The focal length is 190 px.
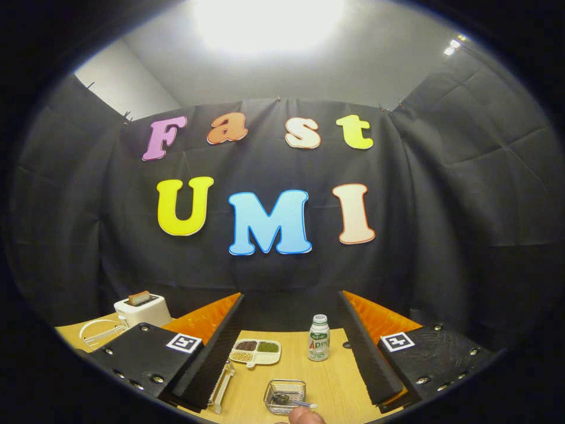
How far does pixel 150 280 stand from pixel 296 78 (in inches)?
84.68

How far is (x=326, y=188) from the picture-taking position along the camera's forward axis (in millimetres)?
811

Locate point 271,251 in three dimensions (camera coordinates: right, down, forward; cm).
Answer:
(-4.7, 17.8, 75.4)

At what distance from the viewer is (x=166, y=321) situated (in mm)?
513

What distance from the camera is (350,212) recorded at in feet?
2.58

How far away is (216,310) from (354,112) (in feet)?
3.88

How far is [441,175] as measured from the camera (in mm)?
604

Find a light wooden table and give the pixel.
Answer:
(333,377)

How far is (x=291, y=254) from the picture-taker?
0.75 metres

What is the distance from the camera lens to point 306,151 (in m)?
0.85

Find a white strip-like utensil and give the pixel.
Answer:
(222,387)

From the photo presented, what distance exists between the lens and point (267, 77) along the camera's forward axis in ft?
4.80

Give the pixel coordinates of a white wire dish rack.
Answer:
(100,333)

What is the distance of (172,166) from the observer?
0.81m

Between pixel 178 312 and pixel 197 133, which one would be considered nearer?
pixel 178 312

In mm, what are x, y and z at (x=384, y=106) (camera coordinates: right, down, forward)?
(682, -846, 1002)

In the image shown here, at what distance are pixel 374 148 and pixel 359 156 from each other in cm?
10.9

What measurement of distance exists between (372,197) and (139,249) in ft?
3.72

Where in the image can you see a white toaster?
(143, 309)

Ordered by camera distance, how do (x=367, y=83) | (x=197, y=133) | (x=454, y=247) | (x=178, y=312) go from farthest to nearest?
(x=367, y=83) > (x=197, y=133) > (x=178, y=312) > (x=454, y=247)

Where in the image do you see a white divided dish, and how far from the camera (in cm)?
(256, 351), 44.3 cm

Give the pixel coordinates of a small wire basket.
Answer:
[285, 396]

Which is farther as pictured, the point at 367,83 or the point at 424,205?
the point at 367,83
